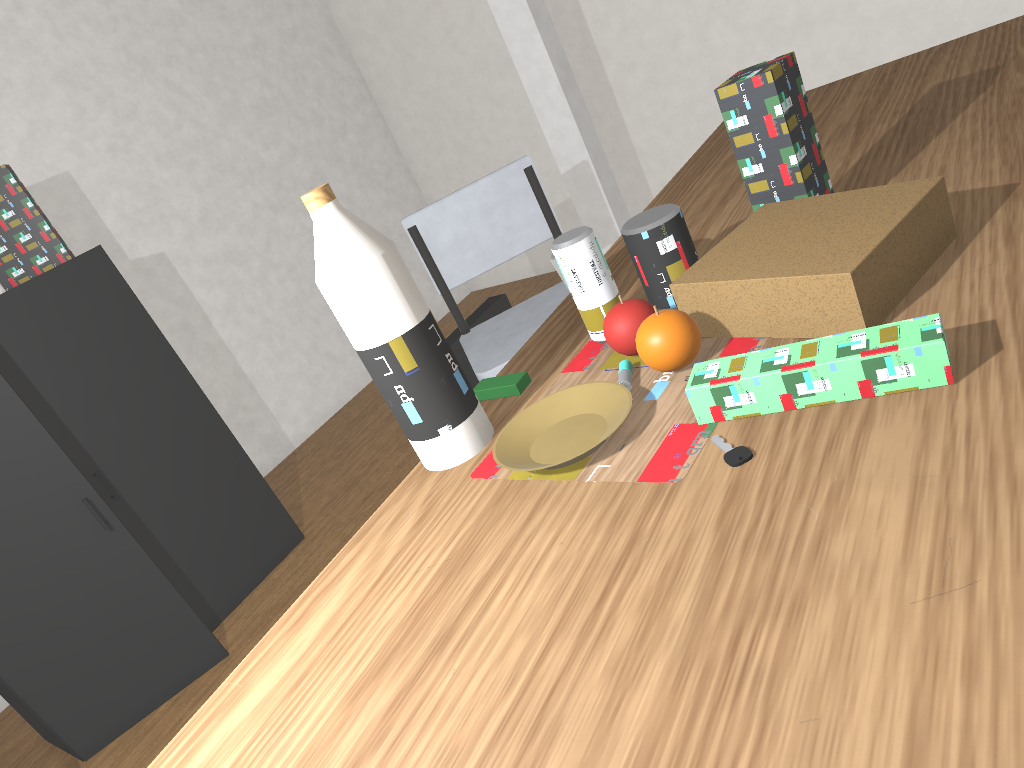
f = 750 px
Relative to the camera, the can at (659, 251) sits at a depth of 86.3 cm.
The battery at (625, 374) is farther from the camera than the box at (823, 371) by 18.9 cm.
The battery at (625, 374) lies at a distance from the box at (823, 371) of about 22.8 cm.
